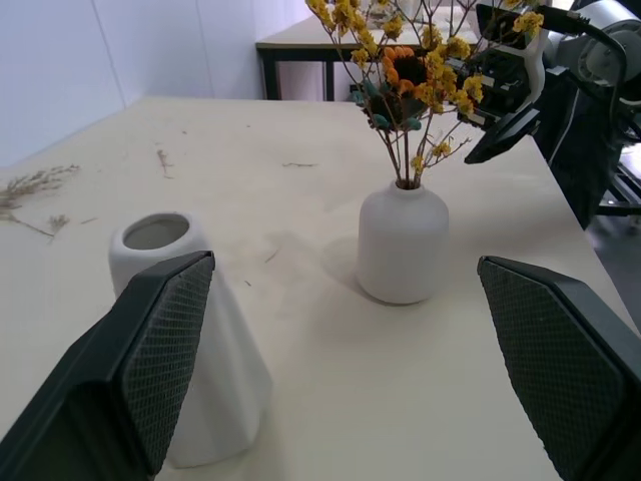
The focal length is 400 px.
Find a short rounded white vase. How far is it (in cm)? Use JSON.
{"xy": [404, 225], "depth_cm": 28.2}
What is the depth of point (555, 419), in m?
0.070
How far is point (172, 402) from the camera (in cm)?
7.6
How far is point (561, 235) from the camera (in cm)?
39.5
